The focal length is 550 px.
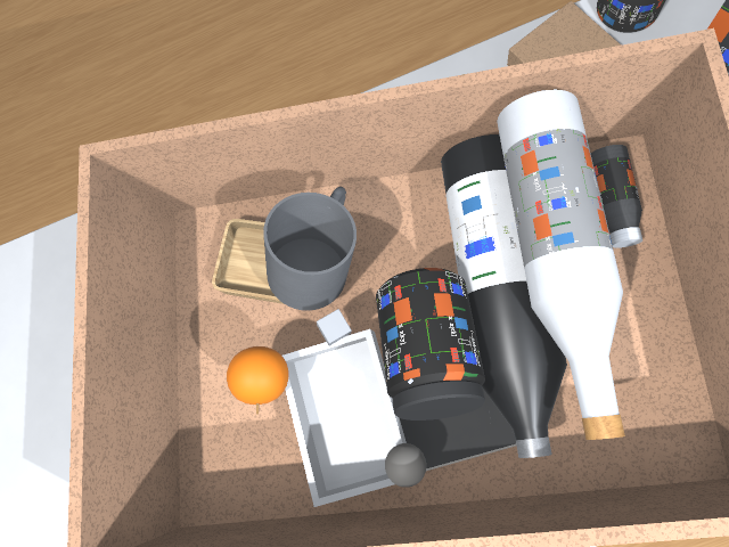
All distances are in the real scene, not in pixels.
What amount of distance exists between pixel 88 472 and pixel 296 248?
295mm

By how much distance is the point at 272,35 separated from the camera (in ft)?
5.241

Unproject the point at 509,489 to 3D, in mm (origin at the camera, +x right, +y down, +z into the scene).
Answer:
(151, 223, 569)

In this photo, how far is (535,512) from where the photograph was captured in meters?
0.480

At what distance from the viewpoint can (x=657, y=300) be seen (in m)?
0.586

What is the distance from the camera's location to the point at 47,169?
1.625 meters

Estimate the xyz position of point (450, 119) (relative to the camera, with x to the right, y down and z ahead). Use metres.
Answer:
(0.087, -0.156, 0.555)

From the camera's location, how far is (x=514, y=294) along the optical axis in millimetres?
506

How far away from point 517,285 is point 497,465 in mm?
202

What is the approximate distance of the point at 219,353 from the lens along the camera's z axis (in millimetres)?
659

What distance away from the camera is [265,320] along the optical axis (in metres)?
0.658

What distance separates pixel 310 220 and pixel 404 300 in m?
0.162

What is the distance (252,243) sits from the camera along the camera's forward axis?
681mm

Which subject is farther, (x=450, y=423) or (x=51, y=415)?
(x=51, y=415)

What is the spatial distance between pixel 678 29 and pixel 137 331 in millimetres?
716

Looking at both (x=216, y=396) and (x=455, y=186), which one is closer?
(x=455, y=186)
